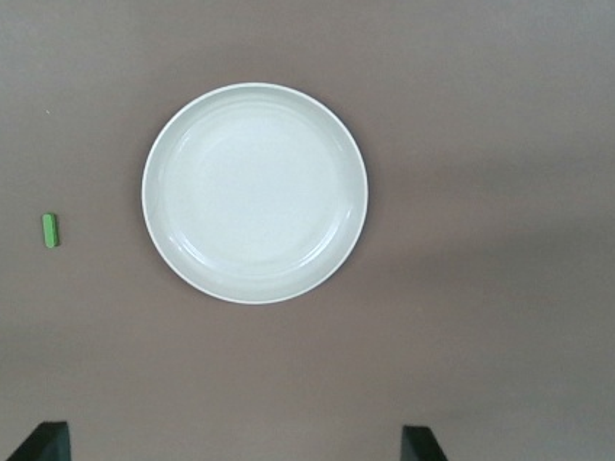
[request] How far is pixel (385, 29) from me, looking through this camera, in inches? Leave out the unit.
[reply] 19.2
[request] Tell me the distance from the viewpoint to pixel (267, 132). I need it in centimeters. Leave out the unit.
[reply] 49.6
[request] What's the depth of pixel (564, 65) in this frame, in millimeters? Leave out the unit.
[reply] 511
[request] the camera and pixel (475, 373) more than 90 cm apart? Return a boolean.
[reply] false
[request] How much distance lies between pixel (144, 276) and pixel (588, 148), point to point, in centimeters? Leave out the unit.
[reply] 43.2
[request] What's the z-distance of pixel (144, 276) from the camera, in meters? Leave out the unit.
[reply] 0.525
